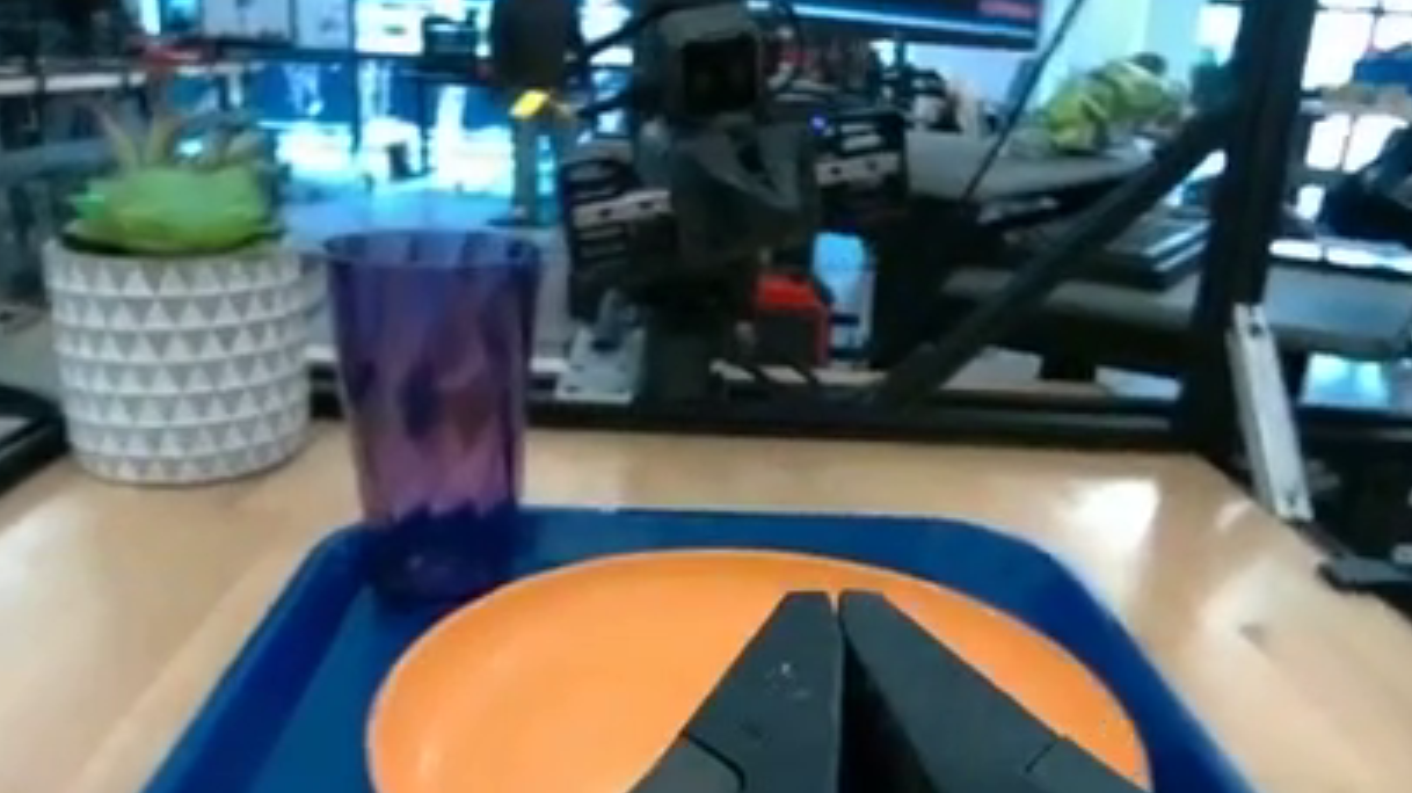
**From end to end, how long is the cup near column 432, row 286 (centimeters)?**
16.3 cm

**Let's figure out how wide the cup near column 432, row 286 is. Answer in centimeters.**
7.3 cm

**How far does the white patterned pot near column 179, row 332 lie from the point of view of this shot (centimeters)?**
60.4 cm

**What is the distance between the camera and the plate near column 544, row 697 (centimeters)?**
43.3 cm

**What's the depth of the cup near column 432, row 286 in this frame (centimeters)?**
45.3 cm

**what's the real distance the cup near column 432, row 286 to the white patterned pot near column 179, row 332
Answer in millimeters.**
232 mm

